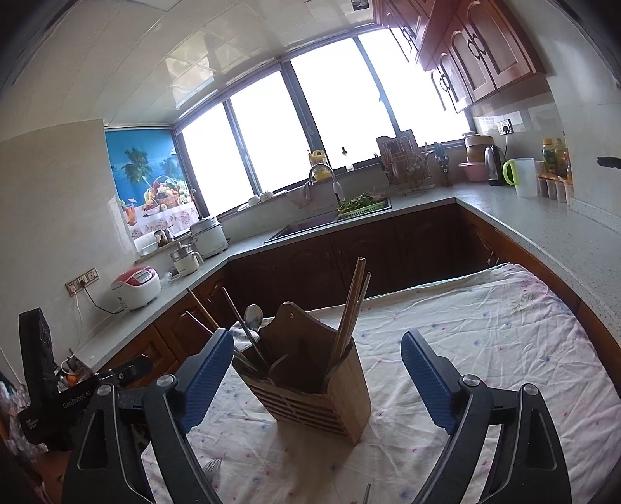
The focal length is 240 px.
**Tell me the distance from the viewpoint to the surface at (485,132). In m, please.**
1.23 m, roughly.

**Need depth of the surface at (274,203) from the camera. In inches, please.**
Somewhere near 74 in.

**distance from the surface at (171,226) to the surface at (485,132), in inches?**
Straight line: 106 in.

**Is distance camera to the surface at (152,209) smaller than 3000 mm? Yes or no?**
Yes.

